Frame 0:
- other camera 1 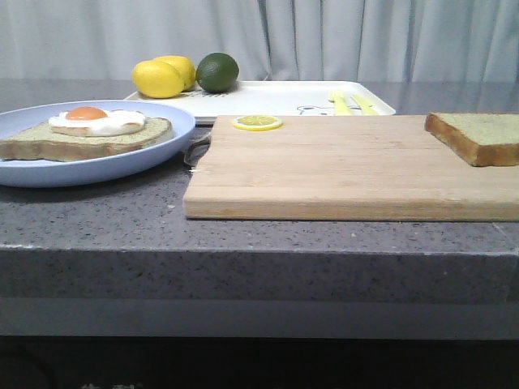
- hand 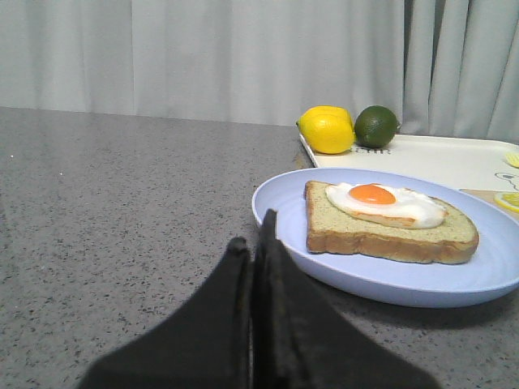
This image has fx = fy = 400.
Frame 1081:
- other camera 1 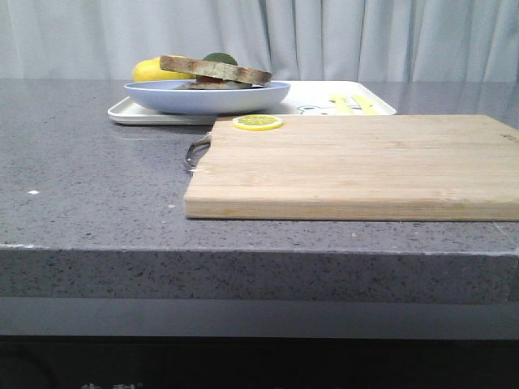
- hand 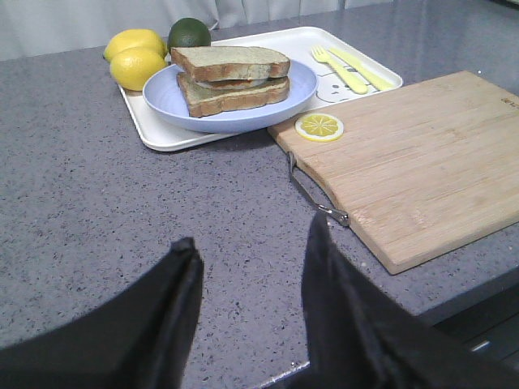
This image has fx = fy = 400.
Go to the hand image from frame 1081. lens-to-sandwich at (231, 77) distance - 0.476 m
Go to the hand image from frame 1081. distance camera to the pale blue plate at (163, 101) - 0.537 m
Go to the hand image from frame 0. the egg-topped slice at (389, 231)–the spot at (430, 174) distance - 0.268 m
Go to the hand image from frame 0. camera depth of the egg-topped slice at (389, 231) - 0.316 m
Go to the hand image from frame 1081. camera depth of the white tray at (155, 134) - 0.489 m
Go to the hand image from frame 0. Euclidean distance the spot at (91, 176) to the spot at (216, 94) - 0.356 m
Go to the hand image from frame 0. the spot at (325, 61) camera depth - 0.749 m
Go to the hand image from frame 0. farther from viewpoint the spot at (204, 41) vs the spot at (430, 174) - The spot at (204, 41)
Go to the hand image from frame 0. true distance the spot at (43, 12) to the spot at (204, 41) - 0.282 m
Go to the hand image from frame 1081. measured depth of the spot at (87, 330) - 0.070 m
